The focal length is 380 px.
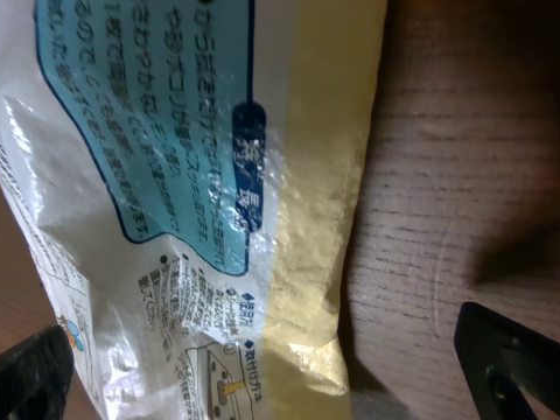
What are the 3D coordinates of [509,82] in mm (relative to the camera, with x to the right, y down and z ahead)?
(47, -26, 81)

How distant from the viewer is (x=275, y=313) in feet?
0.348

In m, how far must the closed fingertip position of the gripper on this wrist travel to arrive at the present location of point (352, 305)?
0.043

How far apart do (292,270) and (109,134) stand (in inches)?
2.09

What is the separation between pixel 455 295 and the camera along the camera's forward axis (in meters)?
0.110

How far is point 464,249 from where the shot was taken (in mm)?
102

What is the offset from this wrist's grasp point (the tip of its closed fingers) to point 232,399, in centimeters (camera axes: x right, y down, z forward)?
(-0.8, 2.8, 2.8)

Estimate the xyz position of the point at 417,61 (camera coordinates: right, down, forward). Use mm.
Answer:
(30, -32, 84)

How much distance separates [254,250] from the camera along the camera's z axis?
9.1 cm

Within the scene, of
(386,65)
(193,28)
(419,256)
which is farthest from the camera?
(419,256)

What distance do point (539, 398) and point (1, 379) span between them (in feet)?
0.327

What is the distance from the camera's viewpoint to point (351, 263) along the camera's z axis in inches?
4.59

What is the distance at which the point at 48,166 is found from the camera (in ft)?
0.258

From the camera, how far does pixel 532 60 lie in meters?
0.078

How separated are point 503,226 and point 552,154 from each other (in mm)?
20

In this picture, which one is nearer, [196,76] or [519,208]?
[196,76]

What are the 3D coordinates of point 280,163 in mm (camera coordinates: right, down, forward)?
(0, -9, 78)

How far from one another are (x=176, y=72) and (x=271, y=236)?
4.1cm

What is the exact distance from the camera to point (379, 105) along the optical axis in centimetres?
9.2

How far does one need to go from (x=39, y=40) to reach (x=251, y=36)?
0.038 meters

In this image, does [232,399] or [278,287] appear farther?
[232,399]

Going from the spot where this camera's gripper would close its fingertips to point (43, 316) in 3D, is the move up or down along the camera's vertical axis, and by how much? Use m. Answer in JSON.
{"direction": "down", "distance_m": 0.028}

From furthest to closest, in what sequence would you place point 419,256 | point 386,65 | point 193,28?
point 419,256
point 386,65
point 193,28

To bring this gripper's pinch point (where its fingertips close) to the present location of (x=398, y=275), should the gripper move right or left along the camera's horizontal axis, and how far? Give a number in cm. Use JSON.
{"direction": "right", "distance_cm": 4.2}

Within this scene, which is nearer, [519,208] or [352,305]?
[519,208]

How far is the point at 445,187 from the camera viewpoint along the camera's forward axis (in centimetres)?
9.6
